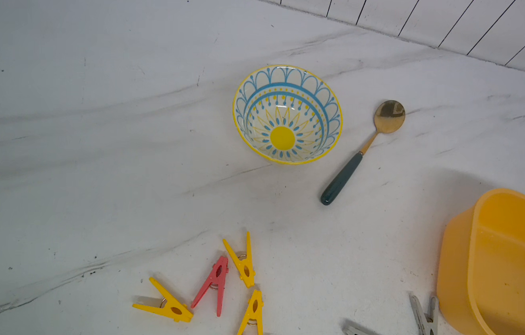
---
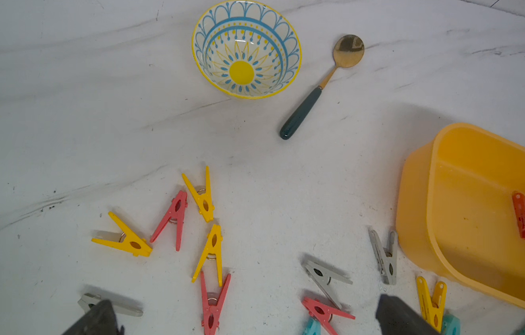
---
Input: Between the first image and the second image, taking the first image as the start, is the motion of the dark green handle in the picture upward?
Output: yes
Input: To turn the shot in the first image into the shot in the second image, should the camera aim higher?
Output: no
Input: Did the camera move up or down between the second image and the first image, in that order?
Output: up
